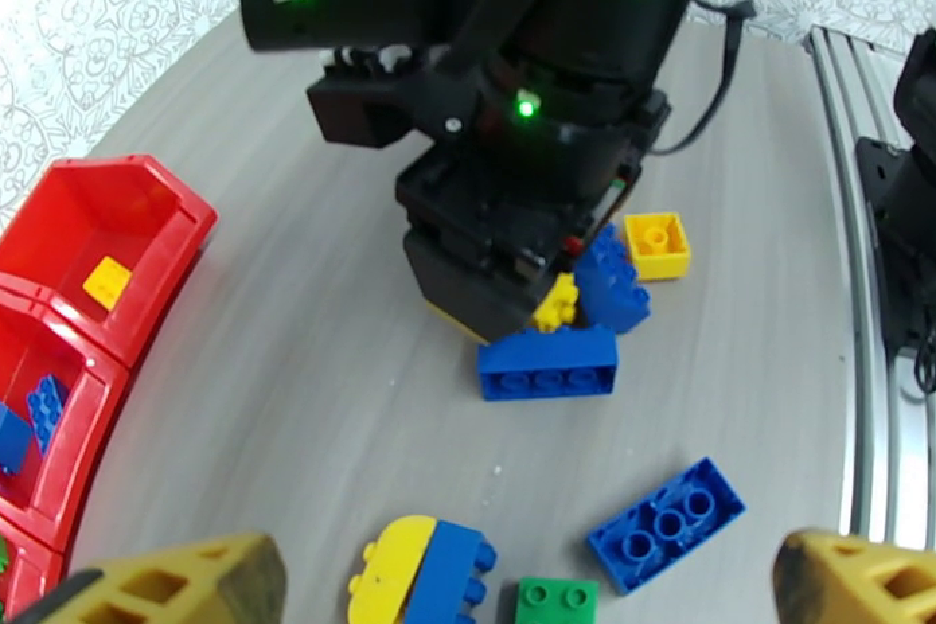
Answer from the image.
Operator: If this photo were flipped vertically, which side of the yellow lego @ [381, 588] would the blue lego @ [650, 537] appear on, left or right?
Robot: Right
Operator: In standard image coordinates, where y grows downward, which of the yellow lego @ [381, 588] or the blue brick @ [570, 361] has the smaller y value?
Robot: The blue brick
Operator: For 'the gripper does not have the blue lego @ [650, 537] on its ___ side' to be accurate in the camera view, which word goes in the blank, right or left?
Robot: Left
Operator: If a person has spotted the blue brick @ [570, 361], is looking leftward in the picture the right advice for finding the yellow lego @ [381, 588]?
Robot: Yes
